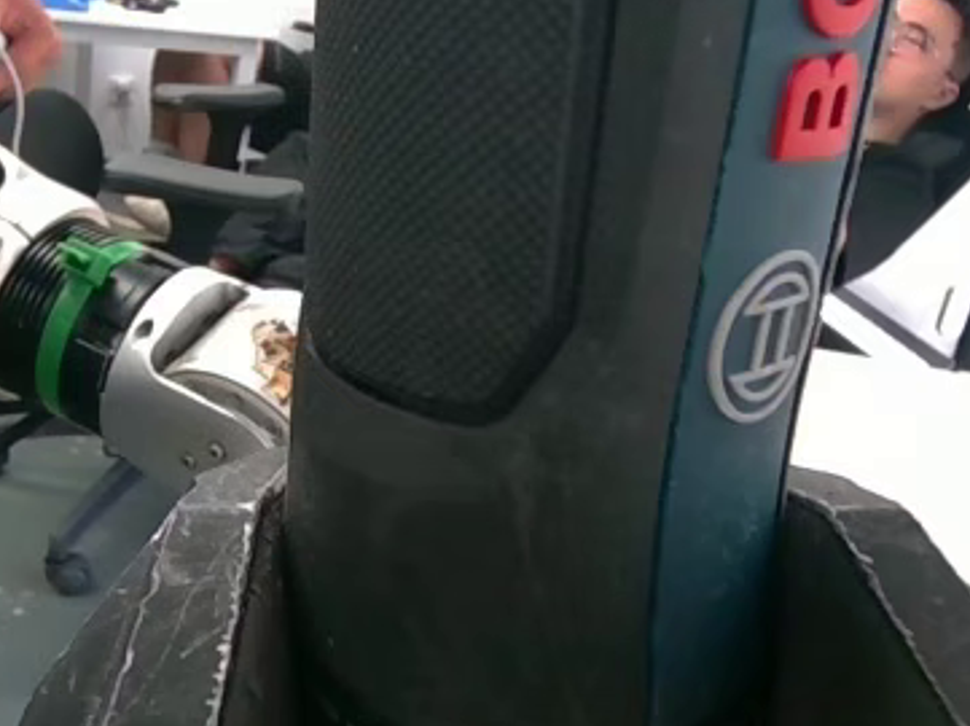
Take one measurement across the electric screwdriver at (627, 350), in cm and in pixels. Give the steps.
Actual size ≈ 3.3 cm
Opposite edges: (304, 331), (805, 361)
Apparent size = √((805 − 304)² + (361 − 331)²) = 502 px
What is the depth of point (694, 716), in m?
0.075
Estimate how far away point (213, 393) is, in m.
0.262
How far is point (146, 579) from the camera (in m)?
0.071
